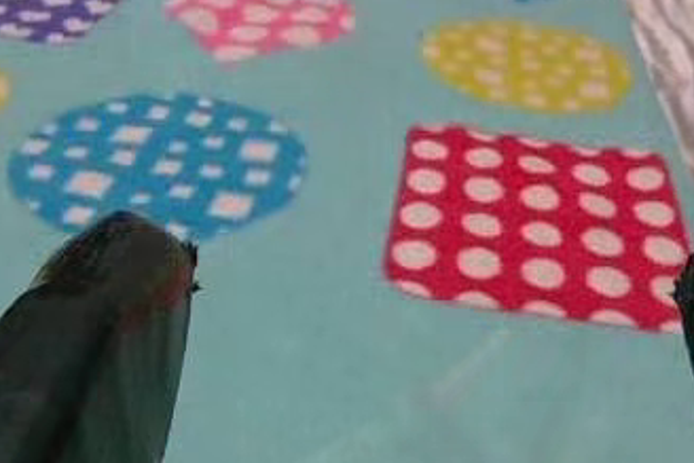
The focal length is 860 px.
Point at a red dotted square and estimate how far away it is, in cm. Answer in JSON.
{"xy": [510, 223], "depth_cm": 40.1}
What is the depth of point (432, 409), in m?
0.296
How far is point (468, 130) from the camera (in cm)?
46.8
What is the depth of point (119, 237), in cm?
9.0
